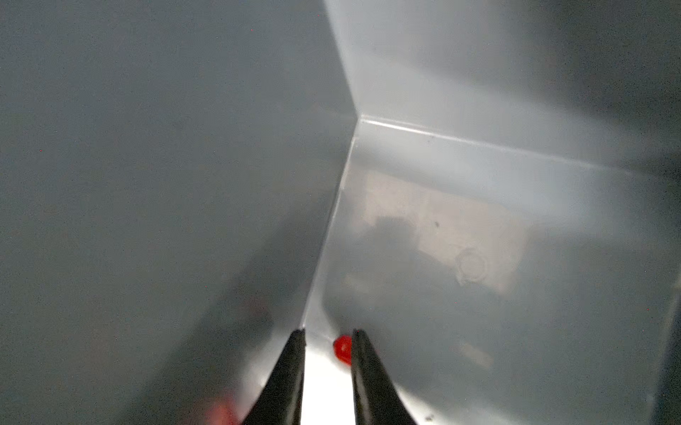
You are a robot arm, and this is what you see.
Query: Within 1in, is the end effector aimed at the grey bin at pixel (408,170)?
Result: No
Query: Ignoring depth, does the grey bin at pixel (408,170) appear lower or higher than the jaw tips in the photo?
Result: Higher
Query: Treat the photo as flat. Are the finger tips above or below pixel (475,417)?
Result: Above
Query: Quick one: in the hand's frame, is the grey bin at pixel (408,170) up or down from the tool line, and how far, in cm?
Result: Up: 5.4cm
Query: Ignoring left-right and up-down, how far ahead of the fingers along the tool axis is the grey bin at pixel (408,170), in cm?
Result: 4.3cm
